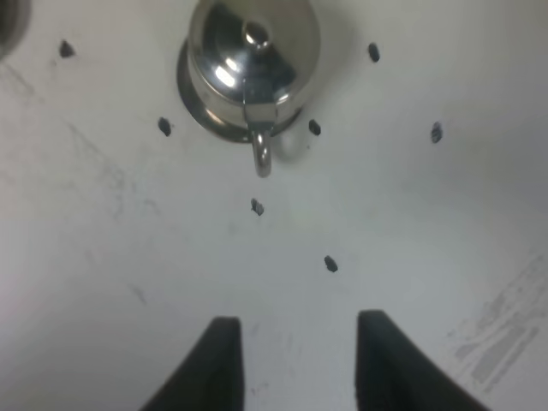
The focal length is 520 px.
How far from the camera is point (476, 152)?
1.329 ft

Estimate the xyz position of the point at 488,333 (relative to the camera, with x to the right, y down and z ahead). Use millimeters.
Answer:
(165, 99, 410)

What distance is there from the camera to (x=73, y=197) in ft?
1.192

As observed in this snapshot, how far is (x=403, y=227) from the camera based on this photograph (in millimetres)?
399

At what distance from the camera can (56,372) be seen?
0.366 m

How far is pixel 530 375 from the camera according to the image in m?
0.416

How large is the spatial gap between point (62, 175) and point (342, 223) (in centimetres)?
20.2

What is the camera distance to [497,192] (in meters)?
0.409

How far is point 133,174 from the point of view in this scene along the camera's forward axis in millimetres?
368

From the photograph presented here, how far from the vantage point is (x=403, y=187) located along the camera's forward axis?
0.398 metres

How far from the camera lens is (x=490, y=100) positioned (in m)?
0.405

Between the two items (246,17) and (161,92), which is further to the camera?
(161,92)

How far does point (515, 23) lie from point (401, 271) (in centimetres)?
21.1

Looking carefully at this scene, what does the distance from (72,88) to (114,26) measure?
5.1 centimetres

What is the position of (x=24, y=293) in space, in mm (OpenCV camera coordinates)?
(-173, 60, 362)

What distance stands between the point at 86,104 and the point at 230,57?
0.126 metres

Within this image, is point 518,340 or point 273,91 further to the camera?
point 518,340

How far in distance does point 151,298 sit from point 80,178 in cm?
9.7

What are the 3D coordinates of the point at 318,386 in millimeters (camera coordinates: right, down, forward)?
(31, 135, 392)

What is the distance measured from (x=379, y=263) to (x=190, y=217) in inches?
5.76

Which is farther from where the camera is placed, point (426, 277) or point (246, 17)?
point (426, 277)
